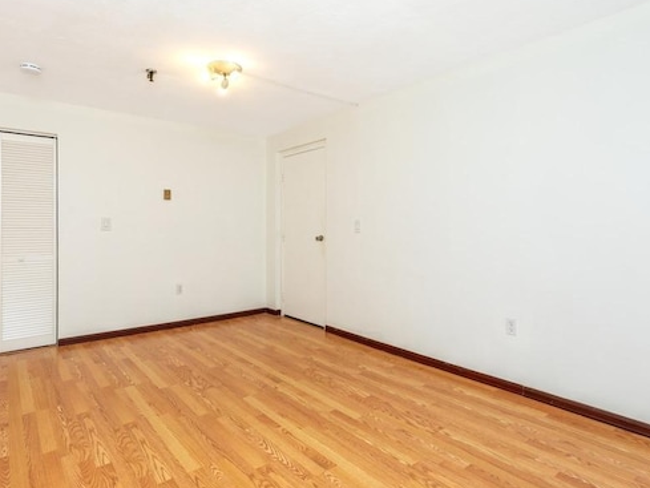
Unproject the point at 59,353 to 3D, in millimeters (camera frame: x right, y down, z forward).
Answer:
(-2389, 979, 3458)

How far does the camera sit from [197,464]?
1.84 meters

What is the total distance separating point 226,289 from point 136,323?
1.10 meters

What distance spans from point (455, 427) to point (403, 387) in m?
0.58

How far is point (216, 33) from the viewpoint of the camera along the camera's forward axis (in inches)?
94.6

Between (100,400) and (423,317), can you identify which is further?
(423,317)

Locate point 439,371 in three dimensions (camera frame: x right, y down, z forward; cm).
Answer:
(89, 100, 315)

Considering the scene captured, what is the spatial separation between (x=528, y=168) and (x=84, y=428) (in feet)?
10.3

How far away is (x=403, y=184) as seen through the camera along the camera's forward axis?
11.4ft

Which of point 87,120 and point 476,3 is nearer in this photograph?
point 476,3

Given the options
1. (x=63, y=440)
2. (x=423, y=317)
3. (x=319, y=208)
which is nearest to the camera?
(x=63, y=440)

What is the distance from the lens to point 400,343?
352cm

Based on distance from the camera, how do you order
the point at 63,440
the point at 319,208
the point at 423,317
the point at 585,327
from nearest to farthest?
the point at 63,440 < the point at 585,327 < the point at 423,317 < the point at 319,208

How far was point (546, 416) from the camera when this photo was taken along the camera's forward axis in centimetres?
243

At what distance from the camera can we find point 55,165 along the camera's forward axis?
363 cm

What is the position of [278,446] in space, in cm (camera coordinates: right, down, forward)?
(-24, 103, 202)

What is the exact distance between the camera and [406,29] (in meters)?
2.41

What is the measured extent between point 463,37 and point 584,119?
876 mm

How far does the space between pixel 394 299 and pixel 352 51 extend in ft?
6.71

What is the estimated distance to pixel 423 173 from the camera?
332cm

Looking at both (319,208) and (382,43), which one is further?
(319,208)

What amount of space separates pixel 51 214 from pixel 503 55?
13.2 ft

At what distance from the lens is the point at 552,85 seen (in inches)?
102
